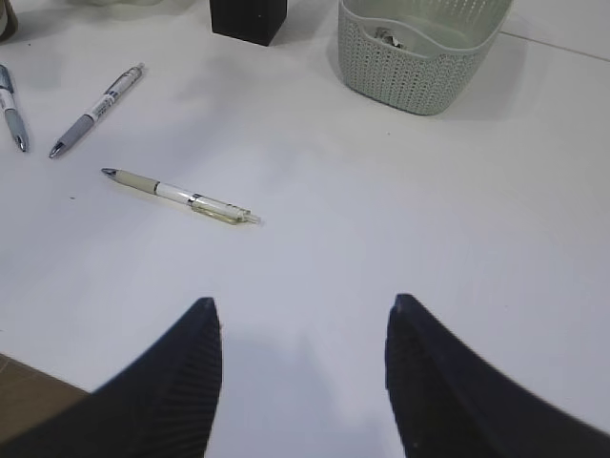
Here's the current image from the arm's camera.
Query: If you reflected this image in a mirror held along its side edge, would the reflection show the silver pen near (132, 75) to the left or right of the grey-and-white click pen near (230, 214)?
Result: Right
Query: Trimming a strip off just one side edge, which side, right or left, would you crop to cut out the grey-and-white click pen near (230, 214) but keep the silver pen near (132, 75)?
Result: Right
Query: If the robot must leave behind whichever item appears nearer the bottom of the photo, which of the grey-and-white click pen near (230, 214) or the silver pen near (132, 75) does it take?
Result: The silver pen
